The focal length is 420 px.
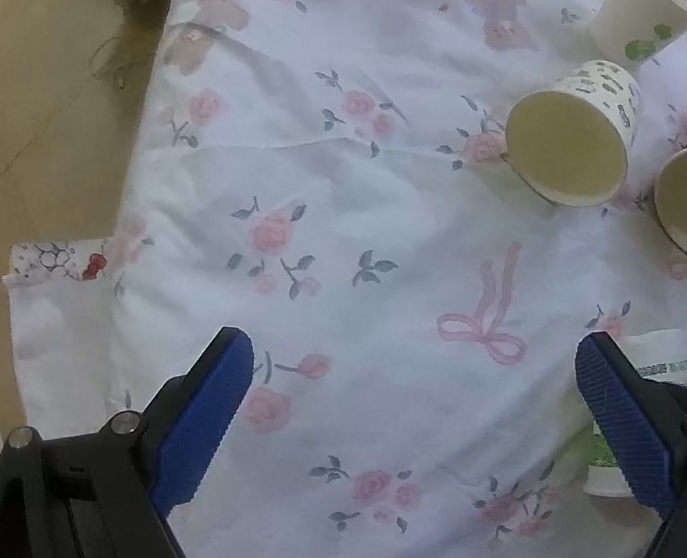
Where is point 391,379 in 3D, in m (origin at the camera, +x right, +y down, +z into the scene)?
(0.022, 0.048, 0.198)

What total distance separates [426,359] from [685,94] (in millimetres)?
294

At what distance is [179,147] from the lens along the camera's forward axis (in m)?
0.20

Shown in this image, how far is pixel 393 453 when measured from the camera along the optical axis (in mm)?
191

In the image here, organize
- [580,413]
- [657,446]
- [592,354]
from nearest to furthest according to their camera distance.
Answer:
[657,446], [592,354], [580,413]

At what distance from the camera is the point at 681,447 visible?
2.23 inches

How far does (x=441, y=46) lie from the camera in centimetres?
22.8

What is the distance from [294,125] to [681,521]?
0.22m

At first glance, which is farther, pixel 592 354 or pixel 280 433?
pixel 280 433

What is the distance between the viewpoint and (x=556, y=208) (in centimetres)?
21.6

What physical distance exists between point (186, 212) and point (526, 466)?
21.5 cm

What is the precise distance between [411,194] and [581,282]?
109 mm

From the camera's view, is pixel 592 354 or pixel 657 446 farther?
pixel 592 354

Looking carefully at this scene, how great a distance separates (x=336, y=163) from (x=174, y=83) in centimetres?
10.7

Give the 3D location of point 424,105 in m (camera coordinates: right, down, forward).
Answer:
(0.045, -0.098, 0.223)

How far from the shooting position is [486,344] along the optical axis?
0.671 ft

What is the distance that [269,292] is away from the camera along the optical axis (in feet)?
0.66

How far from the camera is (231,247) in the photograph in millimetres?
201

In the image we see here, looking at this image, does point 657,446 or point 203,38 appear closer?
point 657,446

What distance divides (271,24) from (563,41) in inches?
7.89

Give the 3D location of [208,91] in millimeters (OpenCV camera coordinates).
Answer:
(-77, -97, 205)

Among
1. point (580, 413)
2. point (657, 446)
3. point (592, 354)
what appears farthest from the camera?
point (580, 413)

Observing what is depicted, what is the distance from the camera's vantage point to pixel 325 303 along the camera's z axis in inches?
7.96
